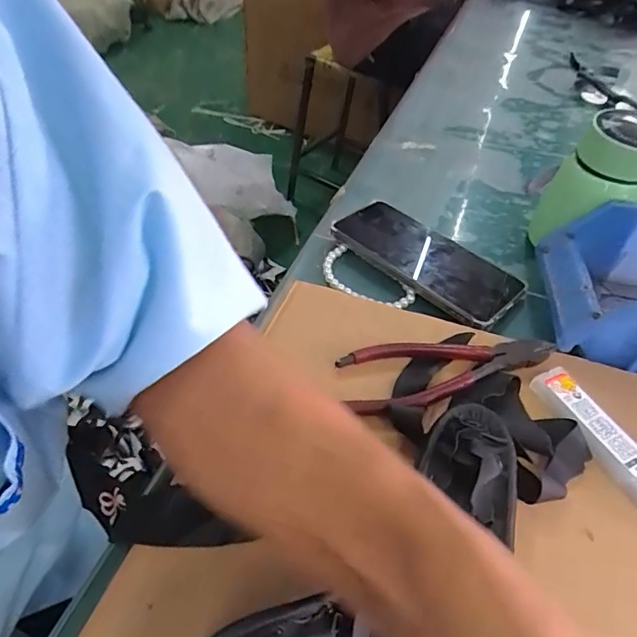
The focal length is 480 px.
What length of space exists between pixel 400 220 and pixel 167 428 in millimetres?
305

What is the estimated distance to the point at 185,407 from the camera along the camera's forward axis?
227 millimetres

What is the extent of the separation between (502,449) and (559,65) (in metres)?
0.86

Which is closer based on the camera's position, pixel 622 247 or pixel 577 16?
pixel 622 247

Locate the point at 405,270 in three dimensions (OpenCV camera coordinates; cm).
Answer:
(7.3, -4.0, 40.0)

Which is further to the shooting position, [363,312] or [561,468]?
[363,312]

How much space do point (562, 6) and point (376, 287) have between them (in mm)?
1333

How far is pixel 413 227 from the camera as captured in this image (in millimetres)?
444

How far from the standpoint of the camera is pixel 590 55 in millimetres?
980

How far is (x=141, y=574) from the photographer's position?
24.1 cm

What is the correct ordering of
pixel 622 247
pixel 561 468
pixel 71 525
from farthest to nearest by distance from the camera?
pixel 622 247, pixel 71 525, pixel 561 468

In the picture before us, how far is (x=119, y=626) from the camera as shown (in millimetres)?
230

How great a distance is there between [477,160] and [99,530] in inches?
21.98

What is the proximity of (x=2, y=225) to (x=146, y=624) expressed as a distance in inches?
7.53

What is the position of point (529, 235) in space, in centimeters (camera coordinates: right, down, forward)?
(20.6, -8.1, 46.9)

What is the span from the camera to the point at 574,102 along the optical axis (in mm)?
732

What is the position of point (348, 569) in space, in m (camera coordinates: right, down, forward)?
(0.010, 0.082, 0.157)

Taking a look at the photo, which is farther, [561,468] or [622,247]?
[622,247]

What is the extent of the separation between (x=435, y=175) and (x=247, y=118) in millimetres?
2324

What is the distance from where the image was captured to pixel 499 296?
385mm

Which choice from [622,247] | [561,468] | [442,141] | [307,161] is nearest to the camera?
[561,468]

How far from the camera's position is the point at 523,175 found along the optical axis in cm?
56.0

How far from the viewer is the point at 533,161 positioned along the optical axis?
0.59 metres
